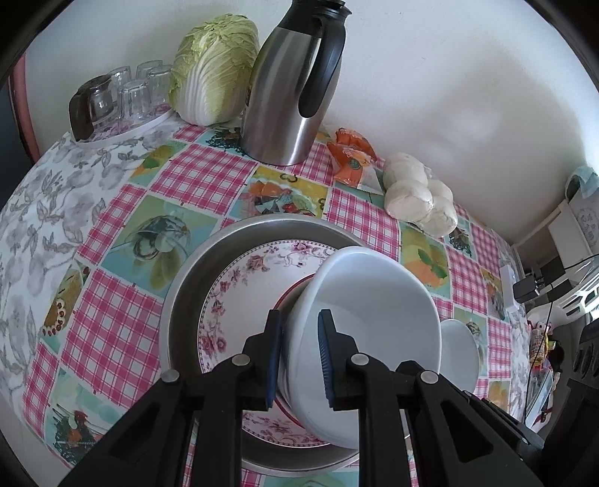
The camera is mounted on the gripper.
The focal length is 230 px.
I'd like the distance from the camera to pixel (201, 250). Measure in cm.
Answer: Approximately 17.4 cm.
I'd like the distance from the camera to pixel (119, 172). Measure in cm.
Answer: Approximately 25.5 cm.
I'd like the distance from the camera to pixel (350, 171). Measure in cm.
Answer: Approximately 33.3 cm.
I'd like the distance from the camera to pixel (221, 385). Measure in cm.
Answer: Approximately 6.5 cm.
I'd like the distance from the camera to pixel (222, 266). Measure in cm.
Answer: Approximately 17.9 cm.
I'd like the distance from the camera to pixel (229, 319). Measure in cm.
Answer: Approximately 17.8 cm.
